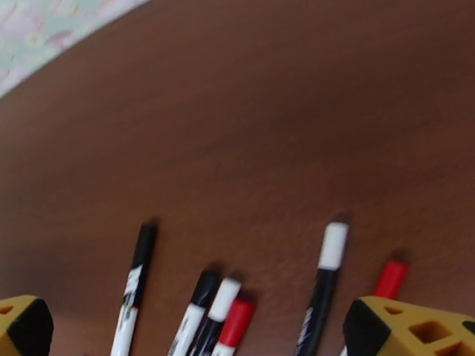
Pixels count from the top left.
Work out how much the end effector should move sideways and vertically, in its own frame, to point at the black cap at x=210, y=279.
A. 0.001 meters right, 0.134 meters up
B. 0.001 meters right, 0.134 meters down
B
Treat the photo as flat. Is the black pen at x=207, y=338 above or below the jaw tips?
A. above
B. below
B
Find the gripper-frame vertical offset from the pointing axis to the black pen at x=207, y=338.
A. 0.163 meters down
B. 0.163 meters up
A
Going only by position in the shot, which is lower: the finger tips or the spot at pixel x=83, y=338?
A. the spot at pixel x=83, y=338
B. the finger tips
A
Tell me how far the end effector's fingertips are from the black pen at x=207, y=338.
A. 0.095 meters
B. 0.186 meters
B
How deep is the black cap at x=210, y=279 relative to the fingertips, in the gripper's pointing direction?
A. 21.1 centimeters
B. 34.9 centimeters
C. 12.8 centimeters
C
